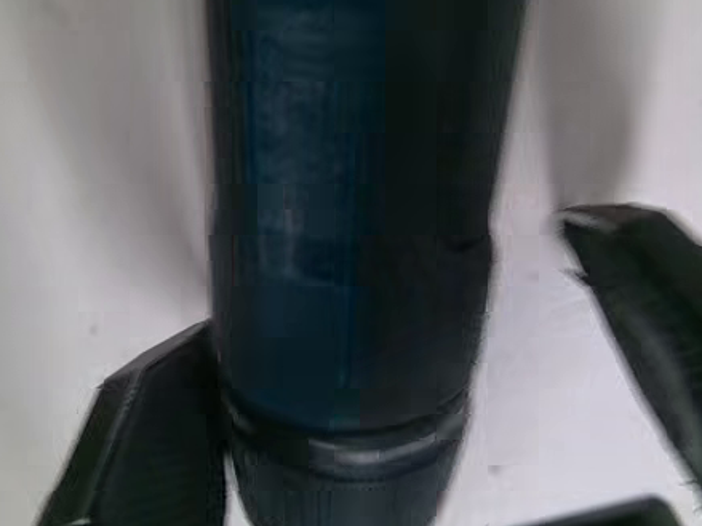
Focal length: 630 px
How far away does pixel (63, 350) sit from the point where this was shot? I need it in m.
I'd say 0.117 m.
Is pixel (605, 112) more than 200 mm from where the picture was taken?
No.
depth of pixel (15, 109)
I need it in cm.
9.7 cm from the camera.
